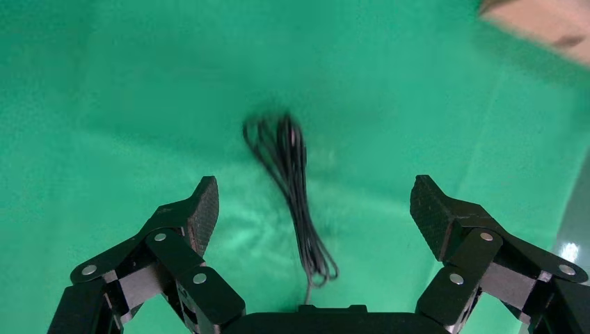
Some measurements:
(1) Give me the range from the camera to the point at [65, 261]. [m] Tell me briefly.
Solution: From the viewpoint of this photo, the point at [65, 261] is 0.220 meters away.
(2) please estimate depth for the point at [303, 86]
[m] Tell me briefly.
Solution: Measured from the camera, the point at [303, 86] is 0.242 meters away.
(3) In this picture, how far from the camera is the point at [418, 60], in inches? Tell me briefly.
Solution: The point at [418, 60] lies at roughly 10.5 inches from the camera.
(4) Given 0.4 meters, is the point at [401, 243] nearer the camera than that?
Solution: Yes
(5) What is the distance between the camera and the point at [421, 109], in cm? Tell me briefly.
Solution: Looking through the camera, the point at [421, 109] is about 27.6 centimeters away.
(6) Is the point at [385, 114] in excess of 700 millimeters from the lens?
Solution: No
